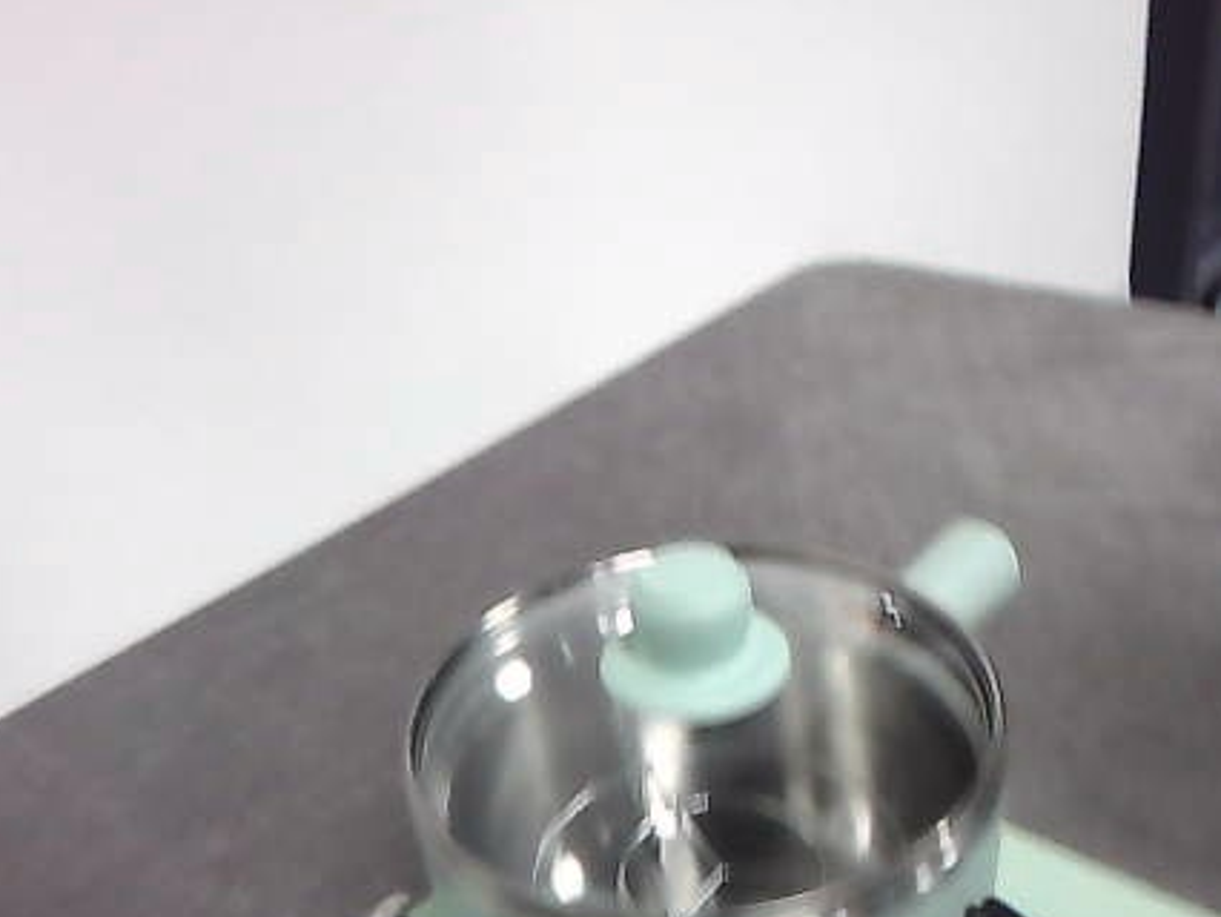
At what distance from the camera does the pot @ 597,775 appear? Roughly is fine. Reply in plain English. Roughly 405 mm.
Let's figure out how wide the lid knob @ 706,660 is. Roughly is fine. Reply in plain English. It measures about 43 mm.
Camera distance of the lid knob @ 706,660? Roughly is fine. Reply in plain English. 324 mm or so.
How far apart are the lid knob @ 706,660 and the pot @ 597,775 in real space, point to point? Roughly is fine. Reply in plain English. ~95 mm
